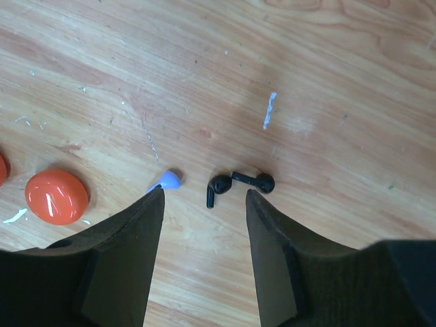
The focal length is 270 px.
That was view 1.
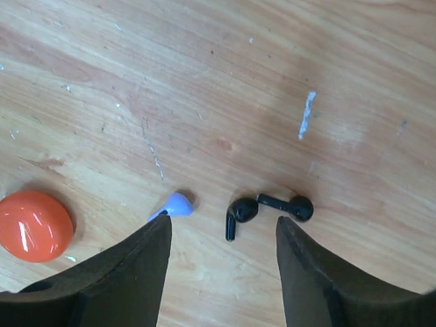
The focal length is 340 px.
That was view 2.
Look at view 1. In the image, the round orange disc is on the left.
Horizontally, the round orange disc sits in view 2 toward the left.
